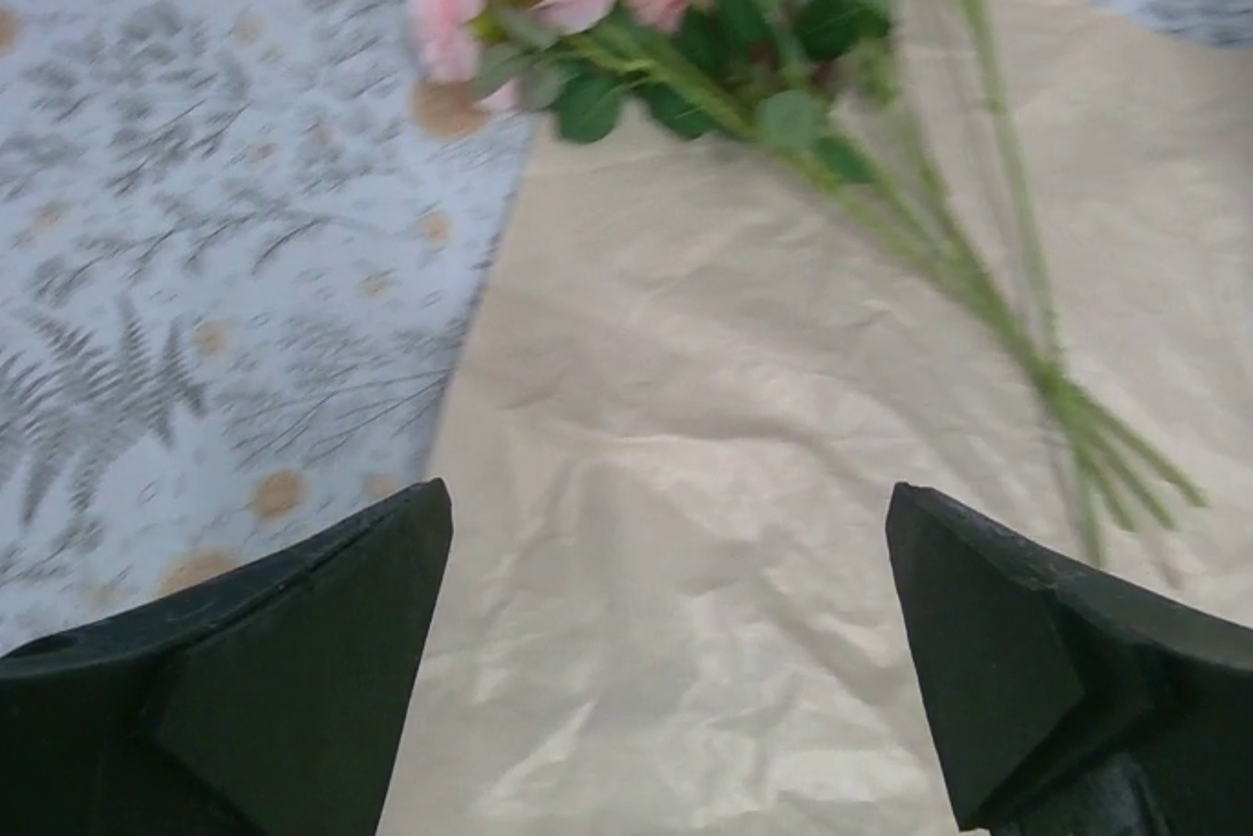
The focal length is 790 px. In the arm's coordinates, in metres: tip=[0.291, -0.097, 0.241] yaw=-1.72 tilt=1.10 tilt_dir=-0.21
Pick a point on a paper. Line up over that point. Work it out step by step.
Paper: pixel (716, 377)
Going straight down, the gripper lands at: (611, 552)
Offset right in the image ~ 0.049 m
Offset up in the image ~ 0.084 m
Image right, in the arm's axes = (cos(yaw), sin(yaw)) = (cos(-1.72), sin(-1.72)) = (-0.149, -0.989)
Image up, in the arm's axes = (-sin(yaw), cos(yaw)) = (0.989, -0.149)
Move = offset right * image right + offset up * image up = 0.049 * (-0.149, -0.989) + 0.084 * (0.989, -0.149) = (0.076, -0.061) m
Target = tip + move = (0.291, -0.097) + (0.076, -0.061) = (0.367, -0.158) m
Distance to move = sqrt(0.076**2 + (-0.061)**2) = 0.097 m
Lined up to begin with (within 0.02 m)? 0.097 >= 0.02, so no
